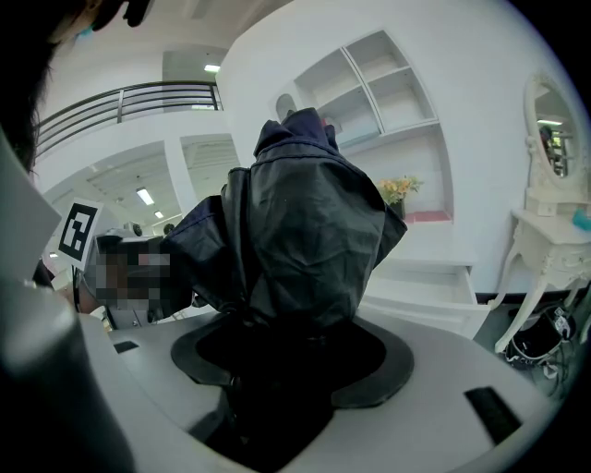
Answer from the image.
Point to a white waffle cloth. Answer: I can't spot any white waffle cloth.
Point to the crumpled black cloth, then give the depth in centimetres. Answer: (305, 231), 7.0 cm
